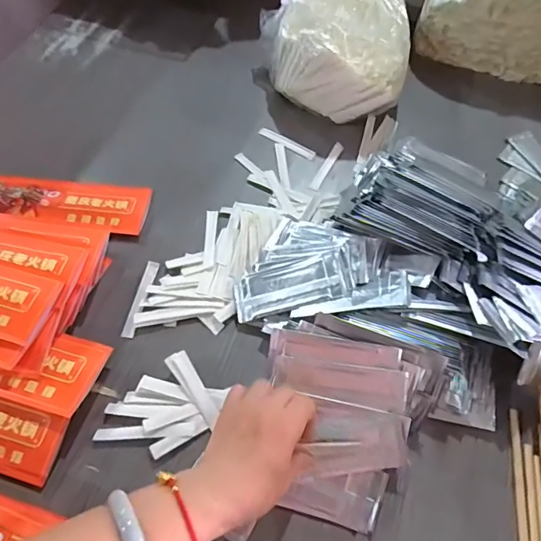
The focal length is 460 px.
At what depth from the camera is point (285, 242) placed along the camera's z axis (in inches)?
21.15

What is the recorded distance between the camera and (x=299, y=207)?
22.85 inches

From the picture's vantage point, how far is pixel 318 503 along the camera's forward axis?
1.404 feet

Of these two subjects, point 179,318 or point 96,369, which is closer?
point 96,369

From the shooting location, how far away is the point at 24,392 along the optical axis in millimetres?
453

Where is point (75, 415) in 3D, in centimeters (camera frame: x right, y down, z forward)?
(-18.6, 13.7, 46.5)

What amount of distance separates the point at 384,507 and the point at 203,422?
184 millimetres

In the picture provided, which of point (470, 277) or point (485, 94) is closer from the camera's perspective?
point (470, 277)

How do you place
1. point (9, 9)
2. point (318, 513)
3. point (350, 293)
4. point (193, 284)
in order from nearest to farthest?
point (318, 513) < point (350, 293) < point (193, 284) < point (9, 9)

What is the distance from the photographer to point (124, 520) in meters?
0.325

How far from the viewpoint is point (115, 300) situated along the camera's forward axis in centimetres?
52.7

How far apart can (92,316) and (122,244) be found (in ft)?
0.303

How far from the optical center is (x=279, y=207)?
0.585 metres

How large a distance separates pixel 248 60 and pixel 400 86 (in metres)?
0.271

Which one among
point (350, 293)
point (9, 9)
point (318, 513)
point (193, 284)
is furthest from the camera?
point (9, 9)

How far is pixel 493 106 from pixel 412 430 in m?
0.552

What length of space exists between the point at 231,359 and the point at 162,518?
7.37 inches

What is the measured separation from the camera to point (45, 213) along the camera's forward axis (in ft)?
1.875

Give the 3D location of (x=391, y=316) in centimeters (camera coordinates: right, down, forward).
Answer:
(12.1, 4.5, 45.6)

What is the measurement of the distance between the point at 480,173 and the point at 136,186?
46.9 centimetres

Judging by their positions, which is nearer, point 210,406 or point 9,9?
point 210,406

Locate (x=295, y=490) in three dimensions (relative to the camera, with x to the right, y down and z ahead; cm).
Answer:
(2.3, 19.6, 42.9)

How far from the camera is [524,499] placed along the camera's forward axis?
431 millimetres
